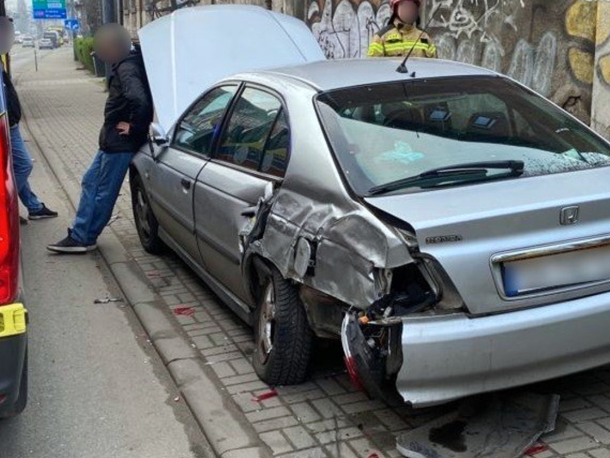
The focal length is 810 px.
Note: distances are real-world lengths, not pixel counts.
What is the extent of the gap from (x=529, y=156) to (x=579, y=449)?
133cm

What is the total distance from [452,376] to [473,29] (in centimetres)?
636

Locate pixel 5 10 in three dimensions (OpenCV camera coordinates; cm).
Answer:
(-412, -301, 1102)

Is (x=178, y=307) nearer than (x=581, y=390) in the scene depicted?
No

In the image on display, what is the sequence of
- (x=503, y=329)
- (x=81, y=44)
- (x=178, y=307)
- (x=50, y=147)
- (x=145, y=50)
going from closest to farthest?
(x=503, y=329)
(x=178, y=307)
(x=145, y=50)
(x=50, y=147)
(x=81, y=44)

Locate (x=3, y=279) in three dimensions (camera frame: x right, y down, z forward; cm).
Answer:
(-113, 19, 300)

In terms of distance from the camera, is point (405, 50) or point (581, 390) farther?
point (405, 50)

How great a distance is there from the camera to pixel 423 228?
3.16 metres

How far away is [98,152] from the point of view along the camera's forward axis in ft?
22.5

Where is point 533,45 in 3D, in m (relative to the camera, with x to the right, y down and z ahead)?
(2.21, -1.77, 7.95)

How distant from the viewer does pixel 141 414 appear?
413 centimetres

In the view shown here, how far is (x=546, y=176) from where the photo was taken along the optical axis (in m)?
3.69

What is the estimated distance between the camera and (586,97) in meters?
7.38

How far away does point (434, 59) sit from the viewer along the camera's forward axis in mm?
5019

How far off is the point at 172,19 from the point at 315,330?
5.22 meters

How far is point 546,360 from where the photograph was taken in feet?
11.0

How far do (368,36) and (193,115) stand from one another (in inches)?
243

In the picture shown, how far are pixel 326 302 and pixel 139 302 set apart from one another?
244 centimetres

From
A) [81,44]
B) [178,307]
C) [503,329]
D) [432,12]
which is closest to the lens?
[503,329]

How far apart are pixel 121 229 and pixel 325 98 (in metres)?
4.26

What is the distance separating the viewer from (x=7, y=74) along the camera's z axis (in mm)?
8107

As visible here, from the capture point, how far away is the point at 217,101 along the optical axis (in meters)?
5.52

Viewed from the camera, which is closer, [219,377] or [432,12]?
[219,377]
